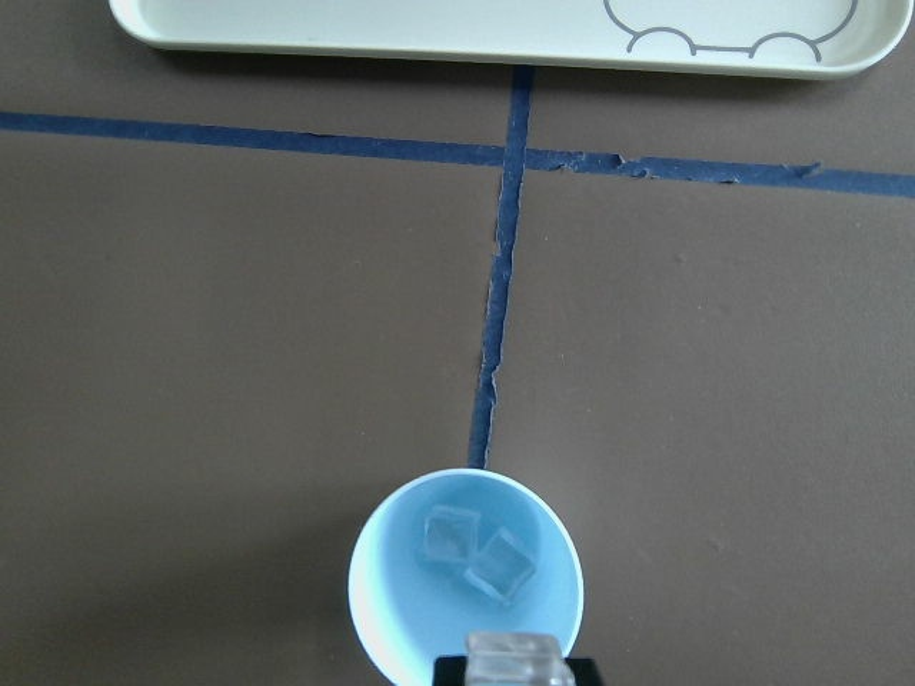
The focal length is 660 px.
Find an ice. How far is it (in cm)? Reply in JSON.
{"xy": [452, 528], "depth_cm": 29.1}
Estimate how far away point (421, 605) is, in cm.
26.1
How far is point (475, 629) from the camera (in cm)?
26.1
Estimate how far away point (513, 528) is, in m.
0.288
